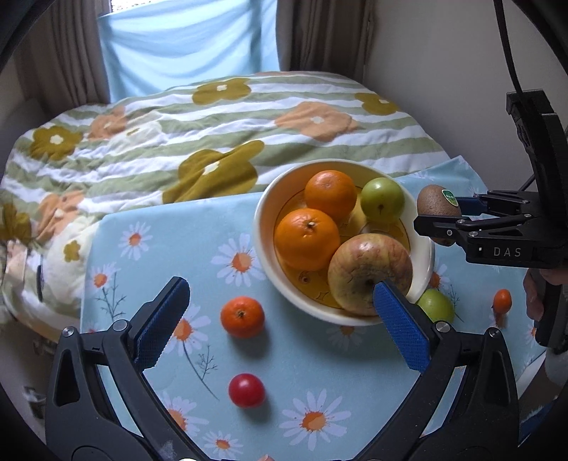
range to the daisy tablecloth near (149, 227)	9.6 inches
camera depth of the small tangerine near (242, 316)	6.5 inches
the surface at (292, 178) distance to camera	10.1 inches
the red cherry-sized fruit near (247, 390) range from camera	5.2 inches
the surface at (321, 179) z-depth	9.0 inches
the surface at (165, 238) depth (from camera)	9.3 inches
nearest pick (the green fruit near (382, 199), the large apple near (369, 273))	the large apple
